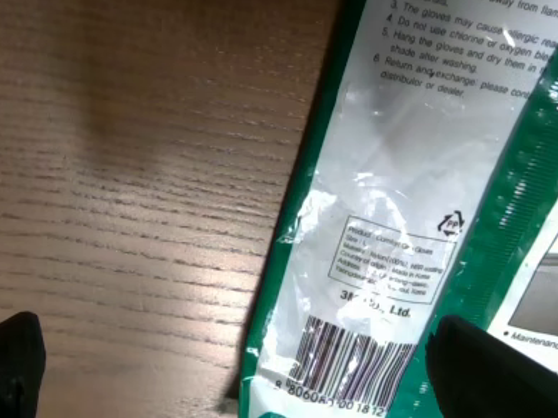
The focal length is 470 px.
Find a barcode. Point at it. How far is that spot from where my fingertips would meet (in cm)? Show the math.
Where the fingertips would meet: pixel (228, 340), depth ~ 9.5 cm
Barcode: pixel (349, 368), depth ~ 15.2 cm
Ahead = object depth - fingertip depth = 15.2 - 9.5 = 5.7 cm
Right of the fingertips ~ 3.9 cm
Down from the fingertips ~ 3.0 cm
Straight-line distance = sqrt(ahead**2 + right**2 + down**2) = sqrt(5.7**2 + 3.9**2 + 3.0**2) = 7.5 cm
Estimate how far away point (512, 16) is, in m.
0.115
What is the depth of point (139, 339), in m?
0.160
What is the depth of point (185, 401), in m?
0.170
